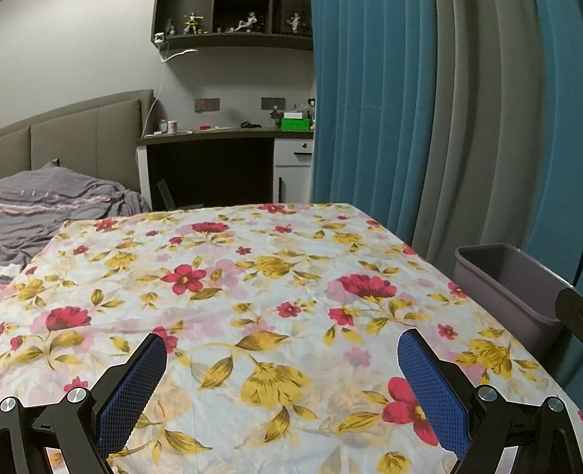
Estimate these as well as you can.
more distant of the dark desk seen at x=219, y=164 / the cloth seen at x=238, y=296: dark desk
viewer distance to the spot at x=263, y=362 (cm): 26.8
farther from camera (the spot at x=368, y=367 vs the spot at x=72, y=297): spot at x=72, y=297
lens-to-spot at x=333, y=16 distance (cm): 105.0
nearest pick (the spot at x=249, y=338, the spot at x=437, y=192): spot at x=249, y=338
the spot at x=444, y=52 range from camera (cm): 51.8
